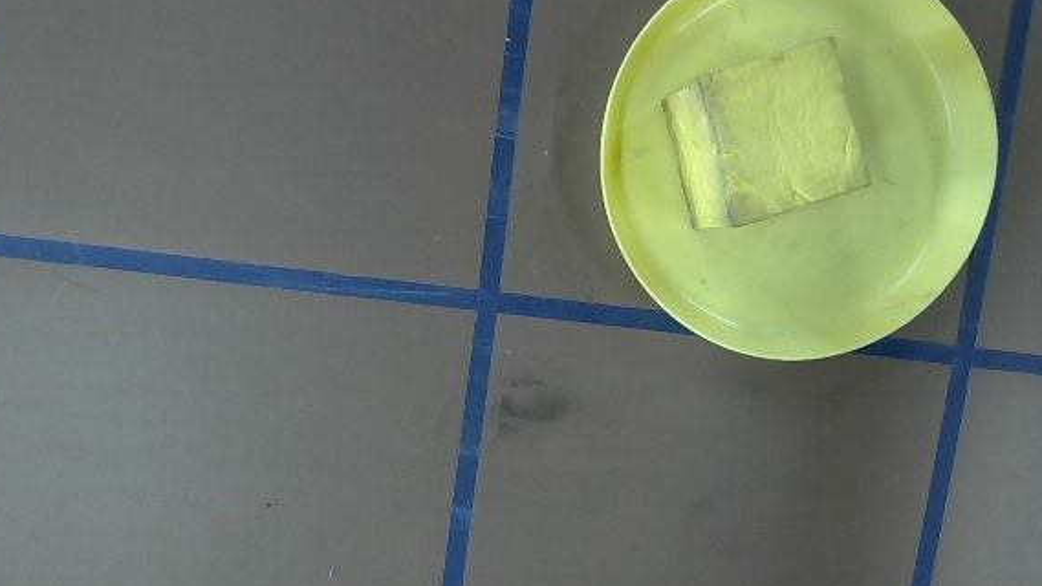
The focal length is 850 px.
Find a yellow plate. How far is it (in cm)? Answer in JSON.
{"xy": [819, 281], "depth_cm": 40.5}
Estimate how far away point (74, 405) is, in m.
0.39
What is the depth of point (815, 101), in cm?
33.7
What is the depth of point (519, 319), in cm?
40.1
